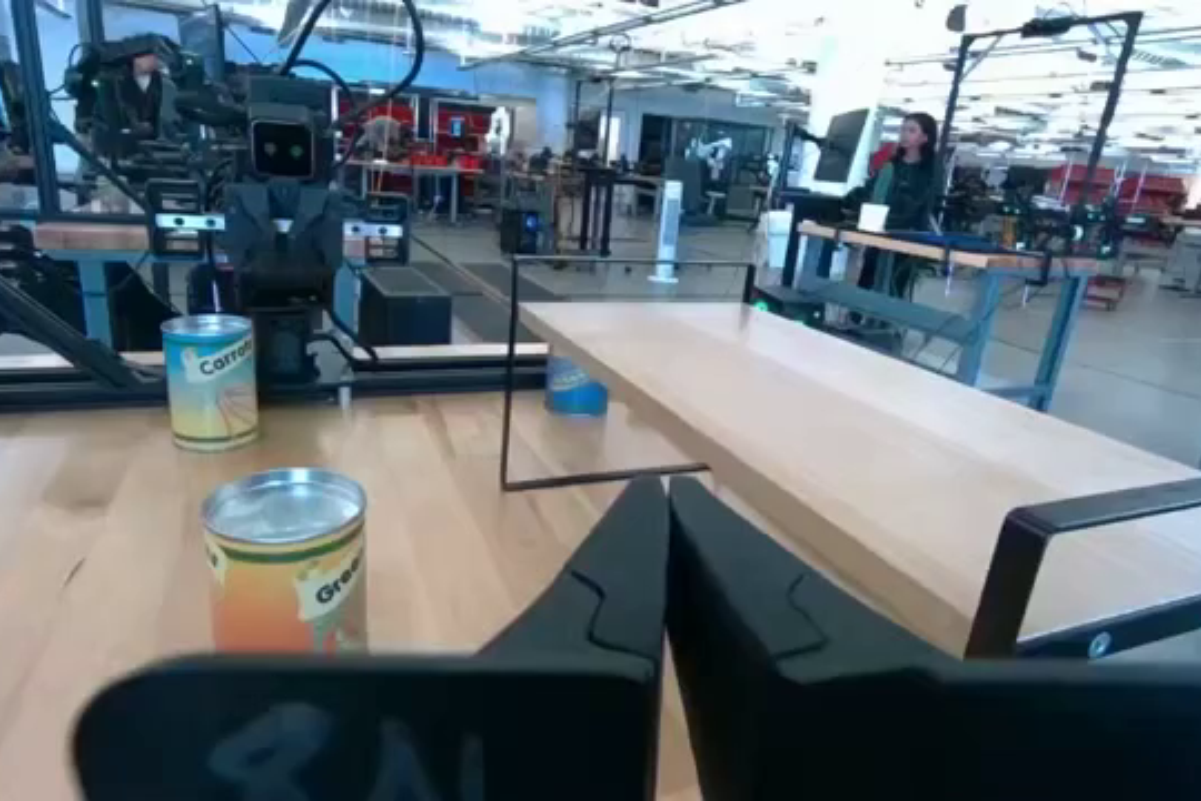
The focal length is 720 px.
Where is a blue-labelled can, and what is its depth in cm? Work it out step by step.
Location: (212, 368)
Edges: (206, 317), (217, 450)
Apparent size = sqrt((217 - 206)^2 + (450 - 317)^2) = 133 px
Physical size ≈ 11.0 cm
Distance from the camera = focal length * physical size / apparent size = 720 * 11.0 / 133 = 59.5 cm
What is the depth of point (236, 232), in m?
0.526
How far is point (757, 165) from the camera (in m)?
4.235
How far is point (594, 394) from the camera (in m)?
0.750
